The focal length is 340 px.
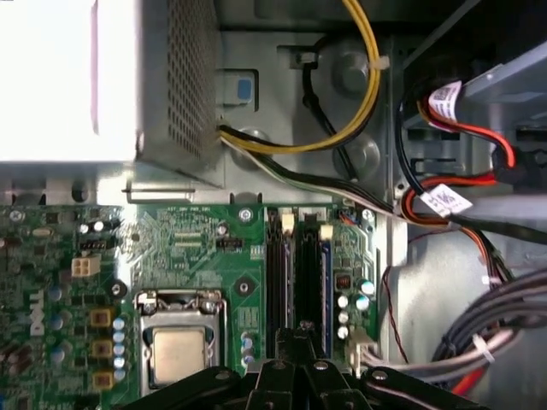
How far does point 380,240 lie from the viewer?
0.214 metres

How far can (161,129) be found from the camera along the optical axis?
71mm

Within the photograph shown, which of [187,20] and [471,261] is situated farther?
[471,261]

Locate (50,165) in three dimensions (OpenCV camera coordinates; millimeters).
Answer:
(-42, -8, 63)

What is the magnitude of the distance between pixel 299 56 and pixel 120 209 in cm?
14.3

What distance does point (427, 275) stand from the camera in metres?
0.224

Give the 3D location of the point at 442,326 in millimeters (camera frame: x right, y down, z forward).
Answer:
(114, 79, 226)

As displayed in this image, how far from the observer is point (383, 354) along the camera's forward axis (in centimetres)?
21.6

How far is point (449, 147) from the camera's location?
0.694 feet

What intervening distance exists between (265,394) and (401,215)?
0.135 meters

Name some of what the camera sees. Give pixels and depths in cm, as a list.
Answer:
- silver processor socket (178, 354): 19.5 cm
- grey power supply (171, 94): 8.0 cm
- green motherboard (197, 248): 20.0 cm

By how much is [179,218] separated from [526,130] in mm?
223

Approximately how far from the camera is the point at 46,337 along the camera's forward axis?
0.197 meters

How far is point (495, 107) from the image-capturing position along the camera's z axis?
0.162 m

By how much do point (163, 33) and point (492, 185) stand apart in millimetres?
140

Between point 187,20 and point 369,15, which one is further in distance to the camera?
point 369,15

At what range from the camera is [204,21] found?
136 mm
